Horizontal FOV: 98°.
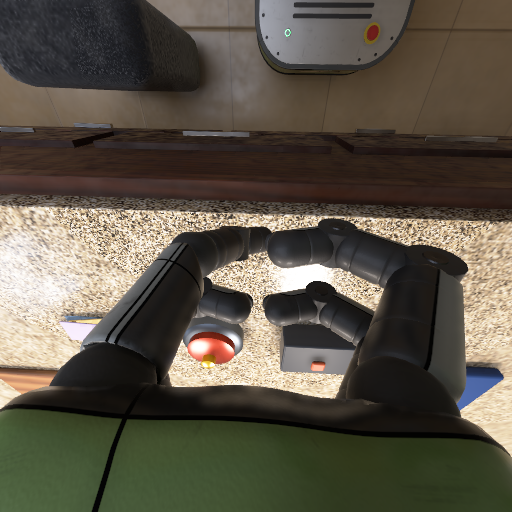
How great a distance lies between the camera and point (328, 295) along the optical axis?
110mm

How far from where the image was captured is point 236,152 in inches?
27.98

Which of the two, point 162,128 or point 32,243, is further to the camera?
point 162,128

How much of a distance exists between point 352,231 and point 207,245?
56mm

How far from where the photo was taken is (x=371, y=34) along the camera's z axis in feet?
2.170

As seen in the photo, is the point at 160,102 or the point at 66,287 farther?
the point at 160,102

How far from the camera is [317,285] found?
0.116m

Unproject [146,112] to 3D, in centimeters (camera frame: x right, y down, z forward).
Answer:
(-51.1, -67.0, 102.8)

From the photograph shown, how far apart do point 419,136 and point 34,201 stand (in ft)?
4.052

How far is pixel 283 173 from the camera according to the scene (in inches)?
20.53

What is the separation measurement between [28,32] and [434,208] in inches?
34.50

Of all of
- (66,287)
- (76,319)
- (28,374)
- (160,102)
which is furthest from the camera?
(160,102)

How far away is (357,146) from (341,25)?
351mm

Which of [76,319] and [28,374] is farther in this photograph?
[28,374]

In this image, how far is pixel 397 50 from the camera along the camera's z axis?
86.7 centimetres

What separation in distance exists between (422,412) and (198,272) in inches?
2.37

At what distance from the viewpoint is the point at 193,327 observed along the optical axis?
407 millimetres

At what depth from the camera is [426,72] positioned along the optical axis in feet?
2.958

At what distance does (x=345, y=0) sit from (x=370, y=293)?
2.753 ft

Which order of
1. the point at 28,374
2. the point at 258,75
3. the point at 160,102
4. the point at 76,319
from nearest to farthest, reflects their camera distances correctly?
the point at 76,319 → the point at 28,374 → the point at 258,75 → the point at 160,102

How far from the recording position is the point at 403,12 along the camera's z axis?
63.9 cm

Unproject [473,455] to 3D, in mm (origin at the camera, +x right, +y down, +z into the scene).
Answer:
(27, 25, 27)

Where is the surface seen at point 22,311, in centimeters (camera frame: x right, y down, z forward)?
(-46.8, 11.1, 44.1)
